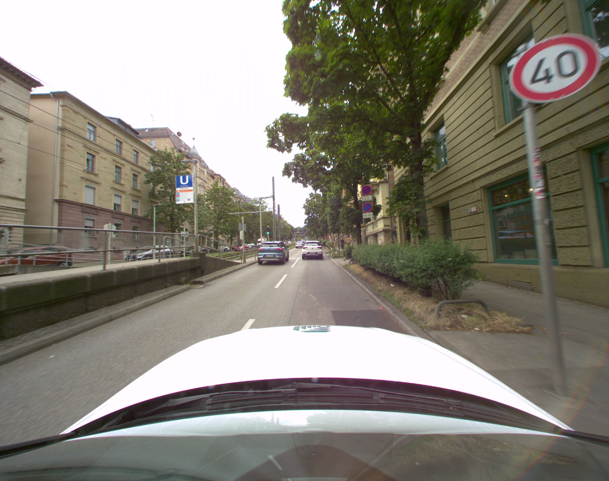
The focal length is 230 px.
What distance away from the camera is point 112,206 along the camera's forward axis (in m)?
26.6

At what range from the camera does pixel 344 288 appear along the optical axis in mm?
7196

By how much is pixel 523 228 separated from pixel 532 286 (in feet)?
4.82

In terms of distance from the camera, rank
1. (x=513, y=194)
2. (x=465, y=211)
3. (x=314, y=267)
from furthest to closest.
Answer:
(x=314, y=267) > (x=465, y=211) > (x=513, y=194)

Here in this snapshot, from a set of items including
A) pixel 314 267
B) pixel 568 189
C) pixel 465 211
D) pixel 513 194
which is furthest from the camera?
pixel 314 267

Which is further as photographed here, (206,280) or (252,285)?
(206,280)

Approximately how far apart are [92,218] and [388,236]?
29747 millimetres

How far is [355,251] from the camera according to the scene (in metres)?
9.47

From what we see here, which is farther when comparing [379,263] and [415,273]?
[379,263]

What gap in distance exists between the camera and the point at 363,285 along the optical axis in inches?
281

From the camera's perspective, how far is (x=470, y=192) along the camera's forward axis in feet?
24.7

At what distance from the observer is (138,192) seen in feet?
101

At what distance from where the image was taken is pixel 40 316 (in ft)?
12.3

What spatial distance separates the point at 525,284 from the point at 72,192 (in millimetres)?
33421

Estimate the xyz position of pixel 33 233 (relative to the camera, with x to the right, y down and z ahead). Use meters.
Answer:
(-25.59, -0.51, 21.18)

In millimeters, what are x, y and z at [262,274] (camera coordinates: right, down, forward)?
(-2125, 1616, 10474)

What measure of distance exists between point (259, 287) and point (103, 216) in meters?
28.2

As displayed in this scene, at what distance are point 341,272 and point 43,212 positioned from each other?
93.9 ft

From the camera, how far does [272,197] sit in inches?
1266

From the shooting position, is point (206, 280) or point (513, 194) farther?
point (206, 280)

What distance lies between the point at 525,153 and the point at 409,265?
260 centimetres

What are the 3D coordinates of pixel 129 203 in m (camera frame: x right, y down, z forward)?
(-22.98, -4.45, 29.25)

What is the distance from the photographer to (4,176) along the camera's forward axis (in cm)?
1735
